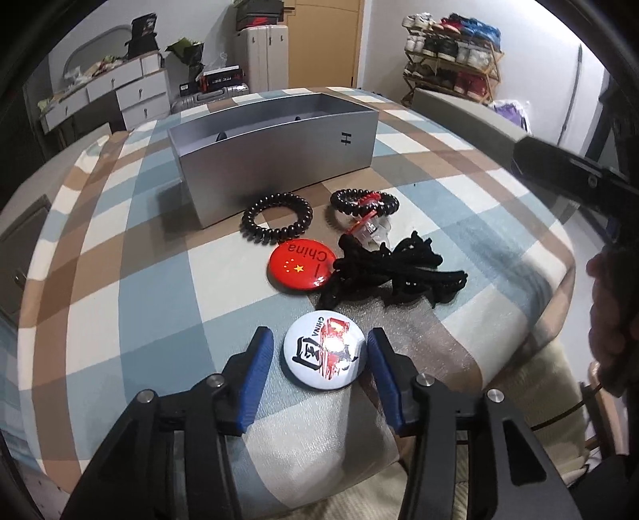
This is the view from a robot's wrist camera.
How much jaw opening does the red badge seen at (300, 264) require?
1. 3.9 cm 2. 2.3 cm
1
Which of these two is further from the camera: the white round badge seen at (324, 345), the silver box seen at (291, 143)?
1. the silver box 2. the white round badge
1
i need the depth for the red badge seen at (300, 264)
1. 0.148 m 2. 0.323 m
1
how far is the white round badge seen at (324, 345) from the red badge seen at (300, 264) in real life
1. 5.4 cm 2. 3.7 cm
1
